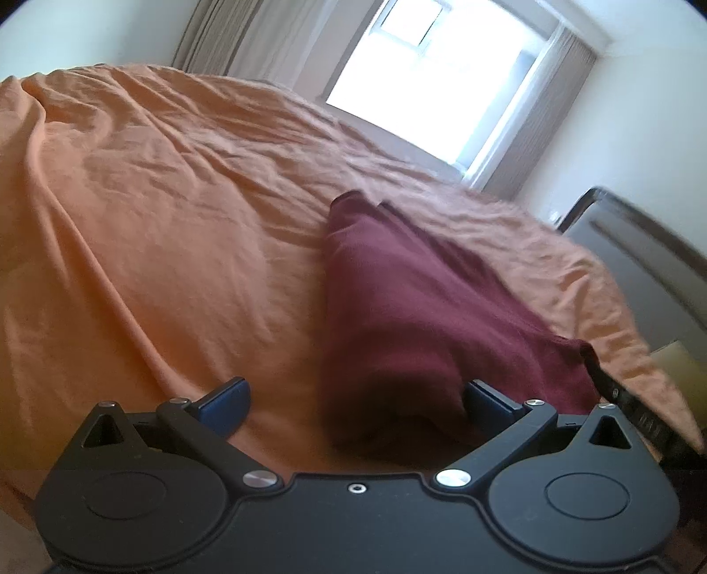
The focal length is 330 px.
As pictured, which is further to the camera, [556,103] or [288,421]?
[556,103]

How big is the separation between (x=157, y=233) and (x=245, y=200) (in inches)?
4.40

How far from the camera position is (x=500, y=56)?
2.46 metres

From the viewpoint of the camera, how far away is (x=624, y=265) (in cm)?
120.4

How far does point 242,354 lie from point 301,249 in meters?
0.13

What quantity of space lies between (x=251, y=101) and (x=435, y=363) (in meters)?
0.62

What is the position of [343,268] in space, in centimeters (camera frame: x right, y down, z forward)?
(-0.9, -1.9, 18.8)

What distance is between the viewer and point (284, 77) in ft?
6.92

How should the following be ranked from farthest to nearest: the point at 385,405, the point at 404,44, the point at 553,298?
the point at 404,44
the point at 553,298
the point at 385,405

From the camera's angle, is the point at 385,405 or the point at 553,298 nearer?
the point at 385,405

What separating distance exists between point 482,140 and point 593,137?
1.25m

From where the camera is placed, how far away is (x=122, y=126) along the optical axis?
0.876 feet

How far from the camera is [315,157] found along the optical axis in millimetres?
444

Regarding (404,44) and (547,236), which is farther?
(404,44)

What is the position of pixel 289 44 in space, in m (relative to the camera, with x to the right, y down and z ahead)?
(-0.542, -2.019, 1.946)

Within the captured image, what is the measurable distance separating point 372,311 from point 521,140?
2924 millimetres

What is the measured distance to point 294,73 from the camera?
2.10m

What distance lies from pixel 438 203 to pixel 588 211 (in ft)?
5.06

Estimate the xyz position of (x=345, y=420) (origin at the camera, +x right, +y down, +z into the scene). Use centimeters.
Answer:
(-0.6, 4.8, 12.7)

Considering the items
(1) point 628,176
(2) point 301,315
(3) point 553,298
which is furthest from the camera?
(1) point 628,176

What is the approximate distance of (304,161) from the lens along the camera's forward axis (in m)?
0.41

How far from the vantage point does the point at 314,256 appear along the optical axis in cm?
25.7

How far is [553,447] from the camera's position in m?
0.08
